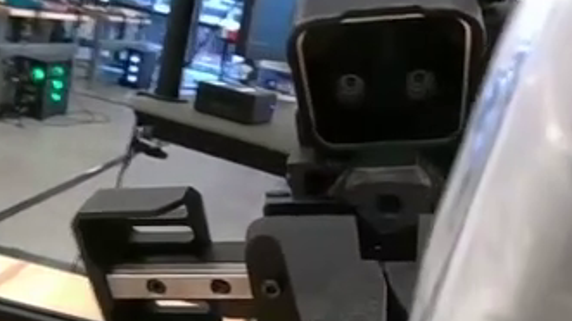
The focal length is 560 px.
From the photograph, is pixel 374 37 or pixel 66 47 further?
pixel 66 47

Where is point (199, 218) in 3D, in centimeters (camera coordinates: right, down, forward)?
(-2.6, 1.8, 17.4)

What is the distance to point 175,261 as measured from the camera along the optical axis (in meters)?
0.173

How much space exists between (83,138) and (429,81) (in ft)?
14.721

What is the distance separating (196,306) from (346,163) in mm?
71

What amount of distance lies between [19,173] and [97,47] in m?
2.053

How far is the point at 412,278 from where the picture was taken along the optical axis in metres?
0.094

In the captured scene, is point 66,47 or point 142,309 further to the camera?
point 66,47

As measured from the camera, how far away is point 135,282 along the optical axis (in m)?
0.170

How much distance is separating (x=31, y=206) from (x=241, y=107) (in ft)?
7.749

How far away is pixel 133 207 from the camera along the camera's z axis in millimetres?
160

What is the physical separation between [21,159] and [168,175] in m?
0.894

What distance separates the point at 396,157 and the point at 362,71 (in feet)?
0.093

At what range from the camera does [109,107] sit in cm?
528.0

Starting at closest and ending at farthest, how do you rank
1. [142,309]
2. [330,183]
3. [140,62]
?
1. [330,183]
2. [142,309]
3. [140,62]

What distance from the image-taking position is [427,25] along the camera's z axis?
13.9 centimetres

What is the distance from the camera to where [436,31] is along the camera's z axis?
14.0 cm

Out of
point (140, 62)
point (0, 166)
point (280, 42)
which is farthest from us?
point (140, 62)

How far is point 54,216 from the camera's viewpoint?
112.87 inches

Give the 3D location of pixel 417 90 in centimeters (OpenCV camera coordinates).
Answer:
(3.6, -1.9, 15.3)

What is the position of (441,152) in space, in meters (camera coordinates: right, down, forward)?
(0.046, -0.002, 0.161)

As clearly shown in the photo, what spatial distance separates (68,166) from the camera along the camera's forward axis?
11.981 feet
